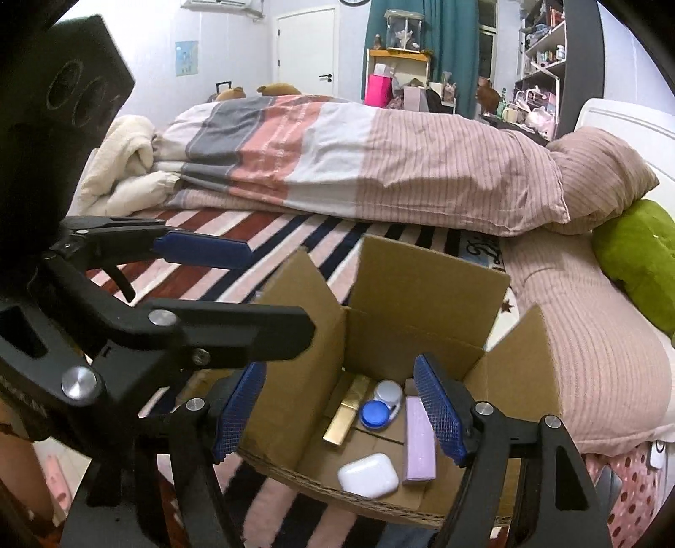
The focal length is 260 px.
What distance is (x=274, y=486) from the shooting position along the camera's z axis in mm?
194

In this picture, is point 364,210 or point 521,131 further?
point 521,131

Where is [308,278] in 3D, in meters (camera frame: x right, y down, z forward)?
(-0.021, -0.007, 0.194)

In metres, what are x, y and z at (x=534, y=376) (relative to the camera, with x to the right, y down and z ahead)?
(0.126, 0.057, 0.123)

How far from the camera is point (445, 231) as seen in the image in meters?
0.558

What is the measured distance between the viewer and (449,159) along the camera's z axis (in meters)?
0.424

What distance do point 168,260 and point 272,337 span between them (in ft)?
0.321

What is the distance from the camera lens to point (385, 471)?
0.629 feet

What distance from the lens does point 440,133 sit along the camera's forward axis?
1.492 feet

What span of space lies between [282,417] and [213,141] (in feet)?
2.318

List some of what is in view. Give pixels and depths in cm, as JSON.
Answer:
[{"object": "white earbud case", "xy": [368, 475], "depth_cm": 18.9}, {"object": "lilac bar", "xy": [418, 442], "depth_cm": 19.6}, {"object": "cardboard box", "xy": [426, 290], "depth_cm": 20.3}]

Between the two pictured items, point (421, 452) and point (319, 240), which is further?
point (319, 240)

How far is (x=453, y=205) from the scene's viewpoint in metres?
0.435

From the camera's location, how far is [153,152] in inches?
23.70

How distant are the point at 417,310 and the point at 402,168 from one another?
0.359 m

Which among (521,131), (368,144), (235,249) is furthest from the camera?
(521,131)

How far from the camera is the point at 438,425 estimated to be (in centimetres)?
8.1

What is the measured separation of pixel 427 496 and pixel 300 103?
2.778 feet
